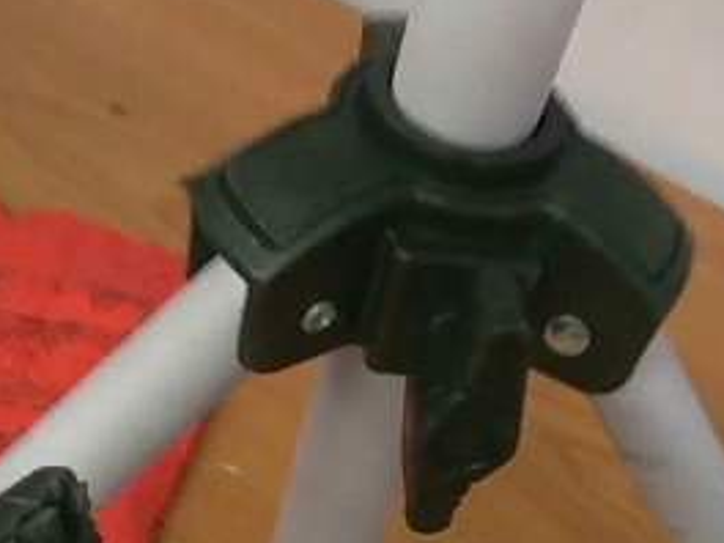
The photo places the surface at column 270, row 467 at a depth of 38.5 centimeters.
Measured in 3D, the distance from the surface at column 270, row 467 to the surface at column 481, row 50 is 28.2 centimeters.
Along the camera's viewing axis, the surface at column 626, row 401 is 15.4 centimeters out.
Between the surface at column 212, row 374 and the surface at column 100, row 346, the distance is 27.0 centimeters.
